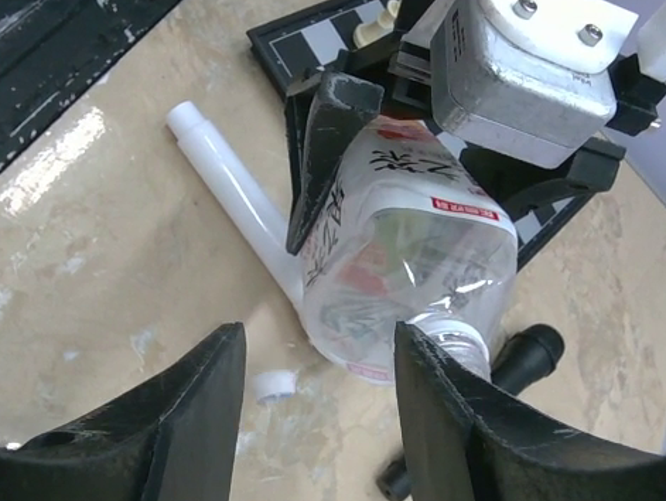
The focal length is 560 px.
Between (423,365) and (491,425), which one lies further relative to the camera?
(423,365)

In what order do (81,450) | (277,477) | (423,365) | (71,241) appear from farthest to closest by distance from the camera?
(277,477), (71,241), (423,365), (81,450)

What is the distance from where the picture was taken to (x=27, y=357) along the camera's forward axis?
34.5 centimetres

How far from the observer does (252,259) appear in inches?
17.26

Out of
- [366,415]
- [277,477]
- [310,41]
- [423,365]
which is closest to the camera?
[423,365]

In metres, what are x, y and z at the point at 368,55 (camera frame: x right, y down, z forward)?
(0.014, -0.080, 0.233)

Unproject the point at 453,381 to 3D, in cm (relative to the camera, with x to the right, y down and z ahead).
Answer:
(2.2, 2.4, 10.0)

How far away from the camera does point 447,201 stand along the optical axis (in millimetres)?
209

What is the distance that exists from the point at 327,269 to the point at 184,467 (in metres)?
0.135

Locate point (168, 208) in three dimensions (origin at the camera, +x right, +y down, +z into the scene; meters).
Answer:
(-0.122, -0.031, 0.414)

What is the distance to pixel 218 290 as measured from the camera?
0.419 m

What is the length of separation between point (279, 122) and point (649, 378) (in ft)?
1.749

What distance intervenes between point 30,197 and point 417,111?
27.1cm

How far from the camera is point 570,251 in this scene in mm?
639

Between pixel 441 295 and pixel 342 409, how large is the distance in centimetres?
27.9

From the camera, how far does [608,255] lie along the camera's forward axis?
0.676 metres

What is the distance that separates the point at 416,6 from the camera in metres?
0.225

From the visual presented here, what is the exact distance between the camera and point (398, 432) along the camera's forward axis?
46.9 centimetres

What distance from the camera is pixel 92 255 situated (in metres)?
0.379

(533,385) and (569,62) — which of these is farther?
(533,385)

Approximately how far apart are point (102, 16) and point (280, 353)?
0.289 m

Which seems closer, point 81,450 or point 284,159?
point 81,450

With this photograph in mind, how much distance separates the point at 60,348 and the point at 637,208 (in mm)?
694
